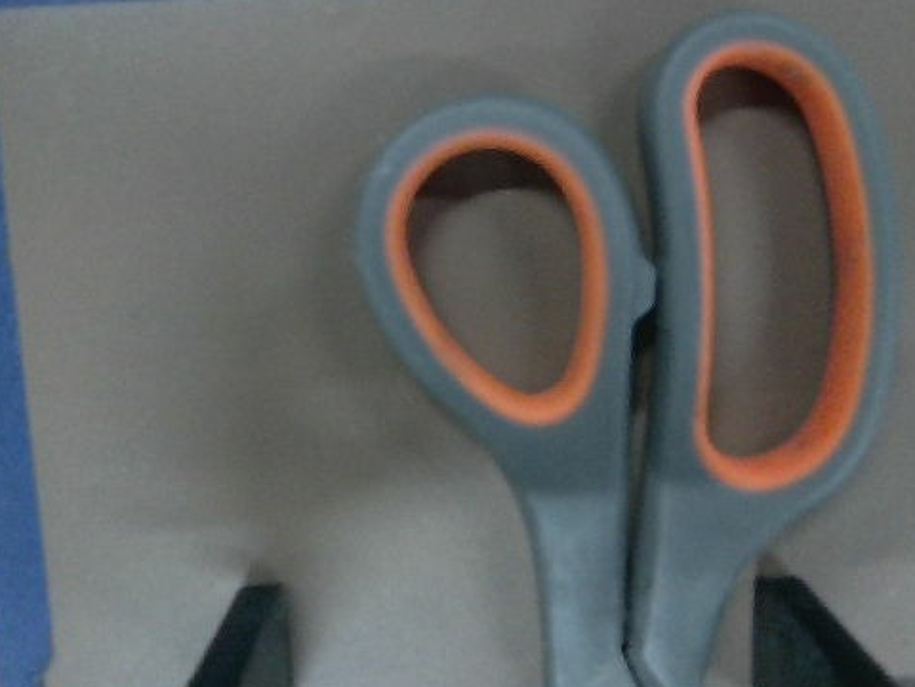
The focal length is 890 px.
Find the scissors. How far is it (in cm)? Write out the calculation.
Position in the image: (643, 552)
Edge pixels: (491, 451), (895, 270)
Apparent size = sqrt((895 - 491)**2 + (451 - 270)**2) = 443 px
Real size ~ 6.8 cm
Distance = focal length * real size / apparent size = 890 * 6.8 / 443 = 13.7 cm
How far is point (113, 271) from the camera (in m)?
0.14
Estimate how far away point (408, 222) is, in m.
0.14
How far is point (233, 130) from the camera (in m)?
0.14
